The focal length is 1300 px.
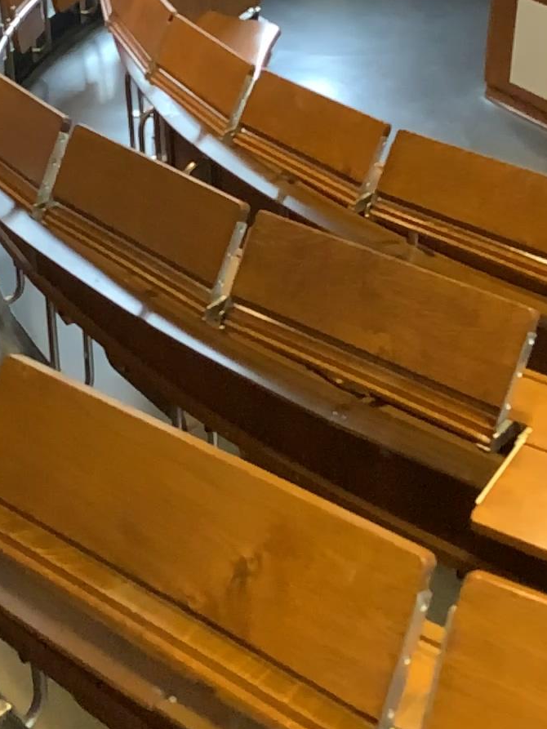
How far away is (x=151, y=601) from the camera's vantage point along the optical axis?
1343 millimetres

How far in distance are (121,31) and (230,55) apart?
27.6 inches

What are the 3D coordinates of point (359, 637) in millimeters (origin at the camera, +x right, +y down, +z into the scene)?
(77, 247, 1197)

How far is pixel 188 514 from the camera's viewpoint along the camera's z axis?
1314 mm

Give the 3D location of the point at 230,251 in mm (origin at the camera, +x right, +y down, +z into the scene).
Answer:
(-76, -201, 2305)

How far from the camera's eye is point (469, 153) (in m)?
2.94

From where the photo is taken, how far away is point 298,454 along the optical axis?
263 centimetres

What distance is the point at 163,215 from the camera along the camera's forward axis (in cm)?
243

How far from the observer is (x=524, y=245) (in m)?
2.85

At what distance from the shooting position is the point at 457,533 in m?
2.18

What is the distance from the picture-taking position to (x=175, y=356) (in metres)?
2.86

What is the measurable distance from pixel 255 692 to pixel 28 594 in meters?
0.35

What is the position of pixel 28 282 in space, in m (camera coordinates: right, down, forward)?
(-0.65, -0.22, 3.43)

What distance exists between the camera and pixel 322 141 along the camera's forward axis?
3243 millimetres
